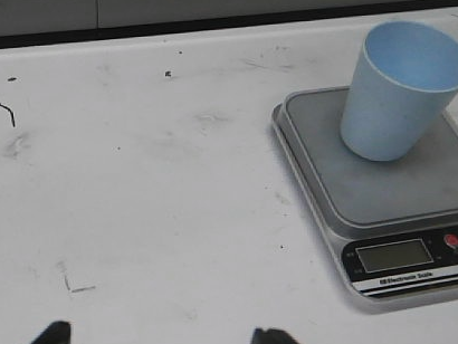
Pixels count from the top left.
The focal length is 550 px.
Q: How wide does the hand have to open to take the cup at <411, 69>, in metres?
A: 0.065
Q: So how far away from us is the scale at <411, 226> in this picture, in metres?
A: 0.415
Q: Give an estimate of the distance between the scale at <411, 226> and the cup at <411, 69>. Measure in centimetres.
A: 11.6
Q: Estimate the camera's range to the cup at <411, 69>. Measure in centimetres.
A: 40.9
